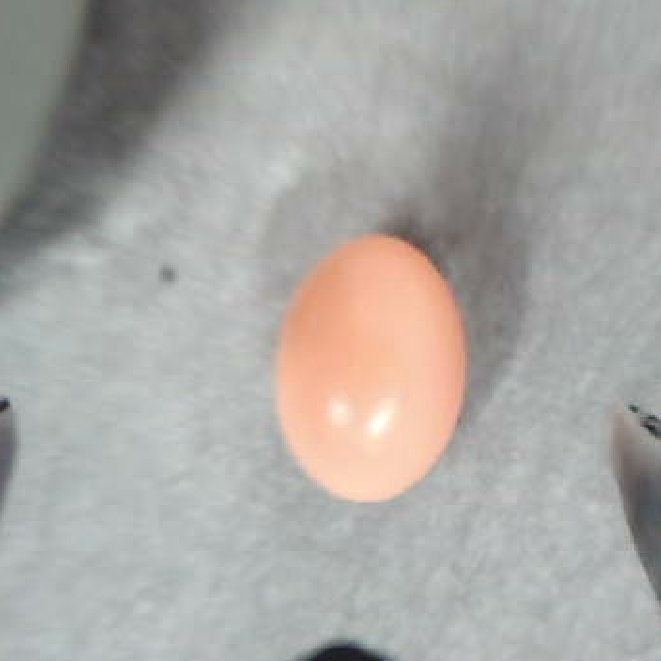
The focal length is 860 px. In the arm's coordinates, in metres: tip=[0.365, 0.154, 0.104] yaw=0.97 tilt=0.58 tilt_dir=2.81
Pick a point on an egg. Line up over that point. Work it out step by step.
Egg: at (371, 367)
Going straight down, the gripper lands at: (370, 422)
Gap right in the image ~ 0.001 m
Gap up in the image ~ 0.011 m
Image right, in the arm's axes = (cos(yaw), sin(yaw)) = (cos(0.97), sin(0.97)) = (0.565, 0.825)
Image up, in the arm's axes = (-sin(yaw), cos(yaw)) = (-0.825, 0.565)
Move = gap right * image right + gap up * image up = 0.001 * (0.565, 0.825) + 0.011 * (-0.825, 0.565) = (-0.009, 0.007) m
Goal = tip + move = (0.365, 0.154) + (-0.009, 0.007) = (0.356, 0.161) m
Distance to move = sqrt((-0.009)**2 + 0.007**2) = 0.011 m
Lined up before moving (within 0.02 m)? 0.011 < 0.02, so yes
